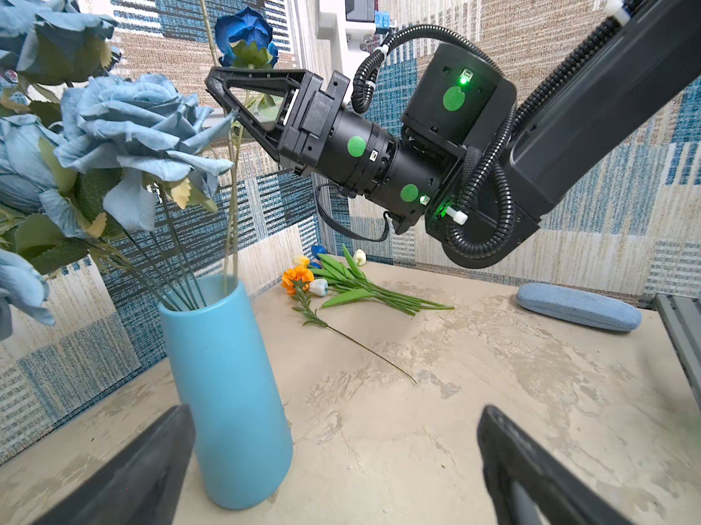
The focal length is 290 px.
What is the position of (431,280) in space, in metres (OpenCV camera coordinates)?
(0.181, 0.037, 0.689)

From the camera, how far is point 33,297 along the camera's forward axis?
0.139 metres

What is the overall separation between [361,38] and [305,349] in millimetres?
428

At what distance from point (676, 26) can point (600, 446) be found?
358mm

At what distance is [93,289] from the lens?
458mm

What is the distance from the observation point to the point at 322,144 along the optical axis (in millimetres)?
212

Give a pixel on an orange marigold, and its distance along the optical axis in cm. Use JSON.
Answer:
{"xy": [296, 277], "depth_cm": 67.4}

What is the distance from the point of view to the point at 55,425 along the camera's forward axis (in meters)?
0.435

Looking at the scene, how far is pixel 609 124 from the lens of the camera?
0.719 feet

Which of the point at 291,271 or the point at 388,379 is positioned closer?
the point at 388,379

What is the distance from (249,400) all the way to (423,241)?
60.1 centimetres

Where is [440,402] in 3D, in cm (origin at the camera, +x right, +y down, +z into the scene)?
(11.6, 17.2, 40.2)

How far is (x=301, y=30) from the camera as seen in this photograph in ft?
2.347

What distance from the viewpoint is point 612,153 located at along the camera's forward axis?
52.0 cm

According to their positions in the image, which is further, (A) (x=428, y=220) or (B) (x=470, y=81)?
(A) (x=428, y=220)

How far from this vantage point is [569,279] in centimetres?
63.2

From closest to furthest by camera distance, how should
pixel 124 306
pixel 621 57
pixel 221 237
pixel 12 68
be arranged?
pixel 12 68
pixel 621 57
pixel 124 306
pixel 221 237

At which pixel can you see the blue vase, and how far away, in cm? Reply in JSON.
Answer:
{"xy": [228, 386], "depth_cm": 25.6}

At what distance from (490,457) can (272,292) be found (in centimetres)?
66.3

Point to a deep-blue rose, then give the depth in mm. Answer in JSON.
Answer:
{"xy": [247, 29], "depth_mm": 314}
